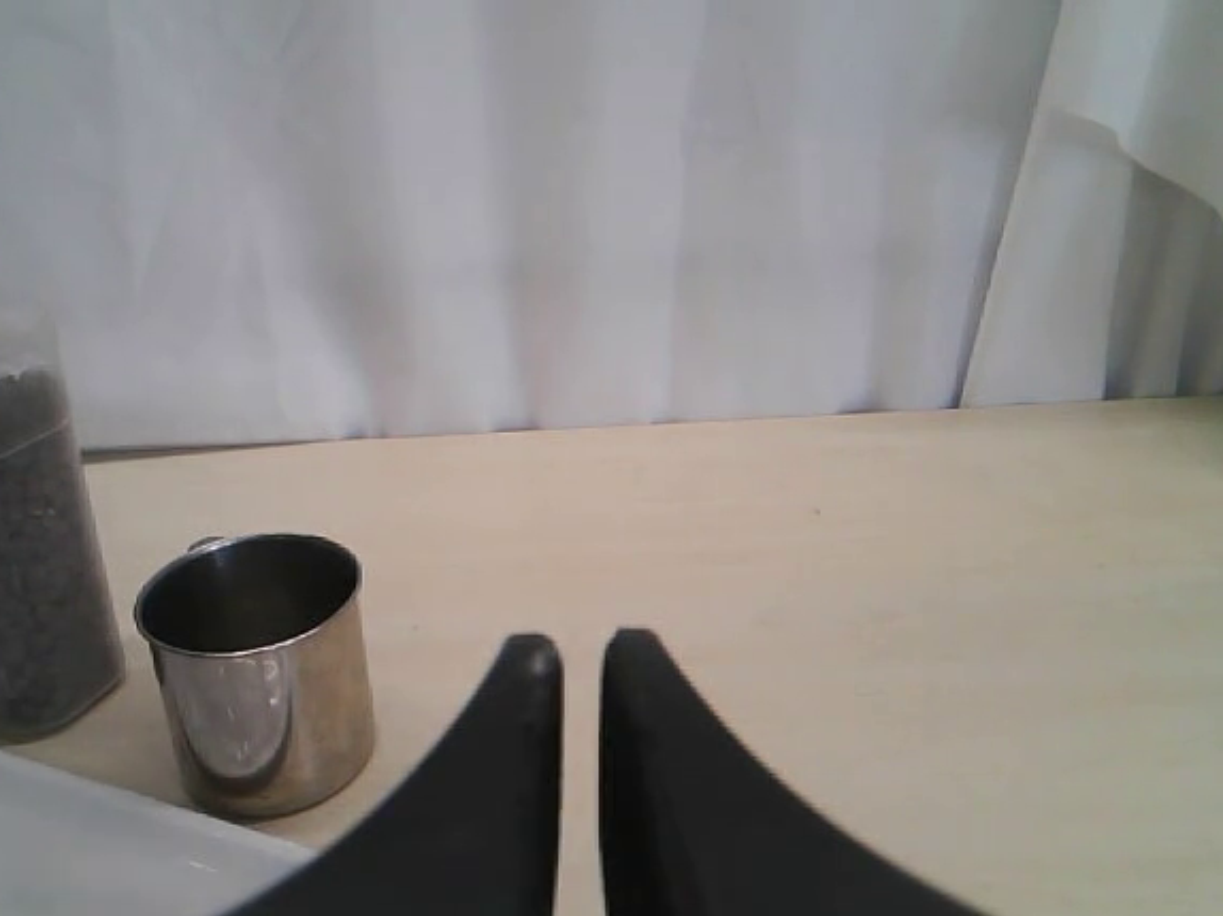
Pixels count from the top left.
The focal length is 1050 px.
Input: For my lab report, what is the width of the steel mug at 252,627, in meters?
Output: 0.075 m
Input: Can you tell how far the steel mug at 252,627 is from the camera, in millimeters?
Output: 442 mm
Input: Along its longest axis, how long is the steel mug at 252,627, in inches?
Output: 4.3 in
